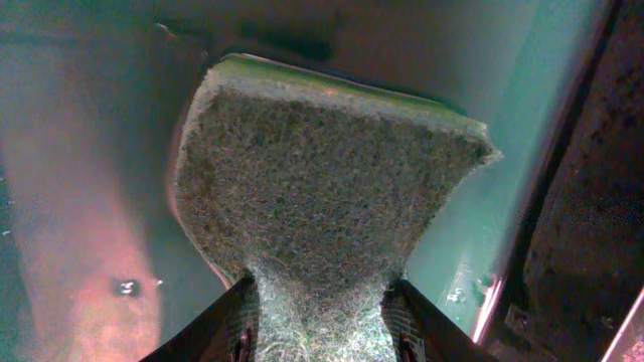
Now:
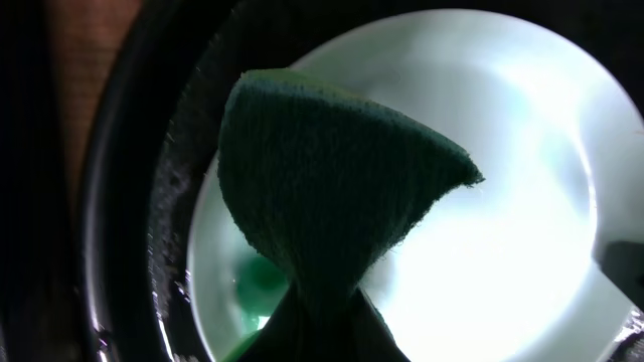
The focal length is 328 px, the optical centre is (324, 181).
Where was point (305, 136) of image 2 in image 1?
moved
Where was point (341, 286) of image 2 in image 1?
moved
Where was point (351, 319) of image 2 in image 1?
on the gripper
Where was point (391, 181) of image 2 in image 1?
moved
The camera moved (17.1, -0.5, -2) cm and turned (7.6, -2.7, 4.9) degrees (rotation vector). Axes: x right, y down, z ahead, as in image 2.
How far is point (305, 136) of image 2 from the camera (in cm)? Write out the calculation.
Match in image 1: it moved, so can't triangulate
Estimated depth ≈ 7.5 cm
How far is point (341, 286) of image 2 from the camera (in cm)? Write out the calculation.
Match in image 1: it moved, so can't triangulate
Estimated depth ≈ 7.8 cm
